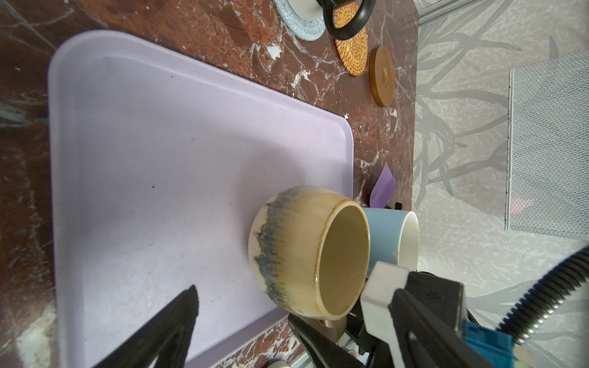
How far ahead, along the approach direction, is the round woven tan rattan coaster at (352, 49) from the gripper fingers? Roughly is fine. 32 centimetres.
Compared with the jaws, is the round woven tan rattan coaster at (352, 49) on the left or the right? Right.
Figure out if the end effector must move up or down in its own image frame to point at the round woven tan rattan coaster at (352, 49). Up.
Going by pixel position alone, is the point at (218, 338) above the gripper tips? No.
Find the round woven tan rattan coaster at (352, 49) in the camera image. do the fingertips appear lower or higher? Lower.
